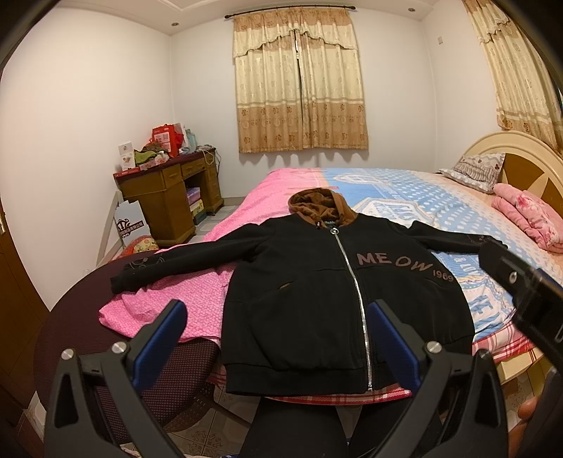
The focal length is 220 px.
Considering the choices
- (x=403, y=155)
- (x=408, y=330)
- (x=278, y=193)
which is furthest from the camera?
(x=403, y=155)

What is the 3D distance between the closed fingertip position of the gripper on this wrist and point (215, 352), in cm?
17.2

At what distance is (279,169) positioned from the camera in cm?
155.8

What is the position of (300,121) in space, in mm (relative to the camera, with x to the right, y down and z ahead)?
(258, -1362, 2124)

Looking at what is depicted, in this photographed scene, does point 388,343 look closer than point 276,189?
Yes

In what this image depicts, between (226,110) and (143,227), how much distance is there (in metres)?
1.63

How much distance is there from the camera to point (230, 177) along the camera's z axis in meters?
2.53

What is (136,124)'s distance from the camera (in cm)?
155.6

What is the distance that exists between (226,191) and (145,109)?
145.5 cm

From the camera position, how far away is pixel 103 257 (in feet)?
4.32

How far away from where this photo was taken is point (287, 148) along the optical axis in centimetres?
227.5

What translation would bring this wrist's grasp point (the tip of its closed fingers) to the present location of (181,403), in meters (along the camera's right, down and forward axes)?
(-0.109, 0.148, 0.044)

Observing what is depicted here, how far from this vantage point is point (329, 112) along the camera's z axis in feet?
6.70

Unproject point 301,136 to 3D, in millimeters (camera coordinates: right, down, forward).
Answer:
(271, -1199, 2203)

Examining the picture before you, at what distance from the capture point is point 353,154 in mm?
2215

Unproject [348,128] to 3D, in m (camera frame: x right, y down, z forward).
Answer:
(0.809, -1.296, 2.080)

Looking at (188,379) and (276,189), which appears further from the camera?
(276,189)

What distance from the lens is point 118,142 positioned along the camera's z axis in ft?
4.52

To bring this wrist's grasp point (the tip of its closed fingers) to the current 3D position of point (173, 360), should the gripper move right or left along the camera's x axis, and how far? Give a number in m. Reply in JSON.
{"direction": "left", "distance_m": 0.136}

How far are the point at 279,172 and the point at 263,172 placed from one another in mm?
1105

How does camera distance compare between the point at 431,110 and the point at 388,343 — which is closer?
the point at 388,343

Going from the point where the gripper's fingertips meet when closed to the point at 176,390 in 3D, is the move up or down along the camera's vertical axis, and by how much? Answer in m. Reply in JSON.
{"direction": "down", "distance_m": 0.138}

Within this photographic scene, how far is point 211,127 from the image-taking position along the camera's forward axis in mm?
2234

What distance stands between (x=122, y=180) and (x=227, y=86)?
1603mm

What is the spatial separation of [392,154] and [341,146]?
63.8 cm

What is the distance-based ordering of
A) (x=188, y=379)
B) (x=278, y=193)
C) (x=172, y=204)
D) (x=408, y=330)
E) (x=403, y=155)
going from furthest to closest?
(x=403, y=155) > (x=172, y=204) > (x=278, y=193) > (x=188, y=379) > (x=408, y=330)

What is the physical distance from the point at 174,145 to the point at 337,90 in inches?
75.41
